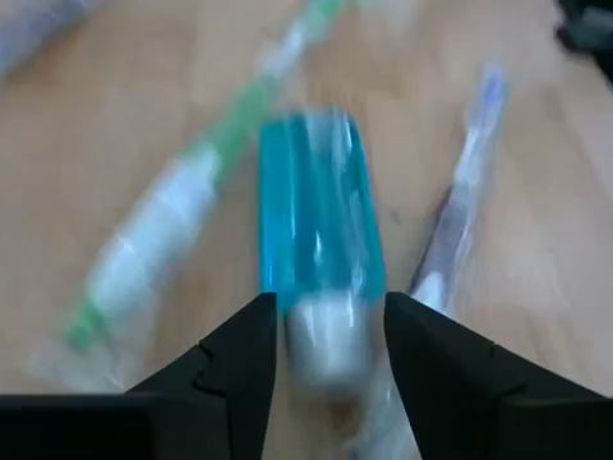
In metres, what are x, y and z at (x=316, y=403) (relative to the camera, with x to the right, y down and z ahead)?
(0.002, 0.045, 0.108)

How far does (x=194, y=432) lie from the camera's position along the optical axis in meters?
0.046

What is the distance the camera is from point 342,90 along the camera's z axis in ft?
0.600

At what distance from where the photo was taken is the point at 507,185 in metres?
0.175

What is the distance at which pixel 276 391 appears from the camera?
4.24 inches

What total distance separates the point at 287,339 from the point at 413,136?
111mm

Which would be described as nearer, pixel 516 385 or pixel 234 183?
pixel 516 385

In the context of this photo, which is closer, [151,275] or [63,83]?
[151,275]

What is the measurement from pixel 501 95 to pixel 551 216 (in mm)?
74

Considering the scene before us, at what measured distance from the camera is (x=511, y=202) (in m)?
0.171

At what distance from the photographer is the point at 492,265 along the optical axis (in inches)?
5.92

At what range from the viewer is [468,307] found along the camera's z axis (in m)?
0.138

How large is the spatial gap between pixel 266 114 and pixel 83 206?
75 mm

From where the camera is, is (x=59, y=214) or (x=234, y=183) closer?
(x=59, y=214)

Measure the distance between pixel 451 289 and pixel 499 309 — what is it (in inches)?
0.72

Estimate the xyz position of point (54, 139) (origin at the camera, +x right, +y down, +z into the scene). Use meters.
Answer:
(-0.083, -0.030, 0.132)

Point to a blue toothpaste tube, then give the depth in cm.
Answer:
(318,224), 11.6 cm

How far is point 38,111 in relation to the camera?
136mm
